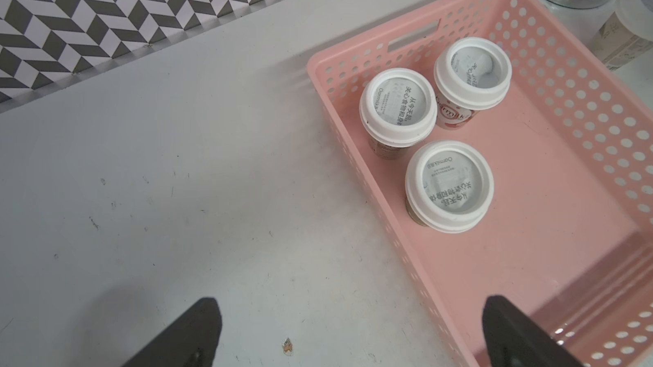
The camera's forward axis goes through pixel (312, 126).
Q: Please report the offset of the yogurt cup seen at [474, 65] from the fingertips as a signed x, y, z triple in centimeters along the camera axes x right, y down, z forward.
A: (14.3, -12.7, 18.9)
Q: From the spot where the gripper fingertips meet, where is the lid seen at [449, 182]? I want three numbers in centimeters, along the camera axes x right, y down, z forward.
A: (9.6, -2.1, 13.9)
